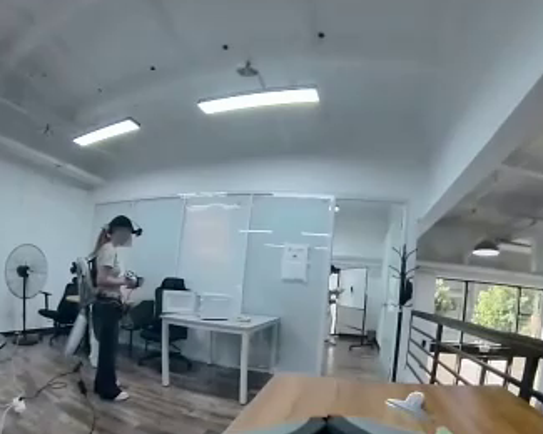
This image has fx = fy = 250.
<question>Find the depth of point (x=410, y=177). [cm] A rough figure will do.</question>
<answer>306 centimetres</answer>
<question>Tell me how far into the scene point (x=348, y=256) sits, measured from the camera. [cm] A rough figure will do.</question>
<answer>535 centimetres</answer>
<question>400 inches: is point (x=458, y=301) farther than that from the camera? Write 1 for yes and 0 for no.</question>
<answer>0</answer>
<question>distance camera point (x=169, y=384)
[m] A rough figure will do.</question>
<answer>2.36 metres</answer>
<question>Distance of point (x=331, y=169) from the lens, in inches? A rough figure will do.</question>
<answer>135 inches</answer>
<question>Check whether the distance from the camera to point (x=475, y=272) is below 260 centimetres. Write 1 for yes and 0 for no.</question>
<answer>0</answer>
